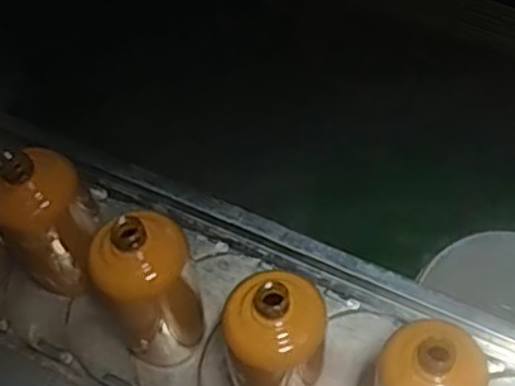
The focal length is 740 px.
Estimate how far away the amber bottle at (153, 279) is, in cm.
64.8
